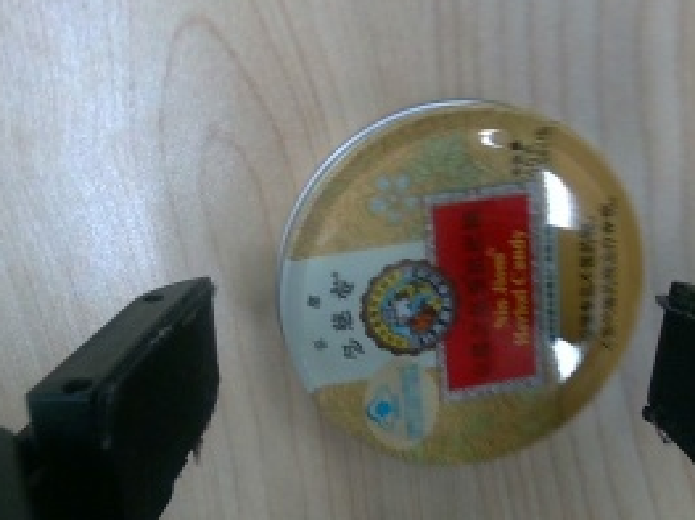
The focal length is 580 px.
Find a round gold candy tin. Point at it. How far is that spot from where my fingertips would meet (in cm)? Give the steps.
Where the fingertips would meet: at (422, 320), depth ≈ 11.2 cm
Round gold candy tin: at (461, 278), depth ≈ 10.6 cm
Ahead = object depth - fingertip depth = 10.6 - 11.2 = -0.6 cm
Right of the fingertips ≈ 0.7 cm
Down from the fingertips ≈ -0.8 cm
Straight-line distance = sqrt(ahead^2 + right^2 + down^2) = sqrt((-0.6)^2 + 0.7^2 + (-0.8)^2) = 1.2 cm
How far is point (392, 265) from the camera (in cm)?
10.3
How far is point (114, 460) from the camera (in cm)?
6.6
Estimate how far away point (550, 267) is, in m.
0.11
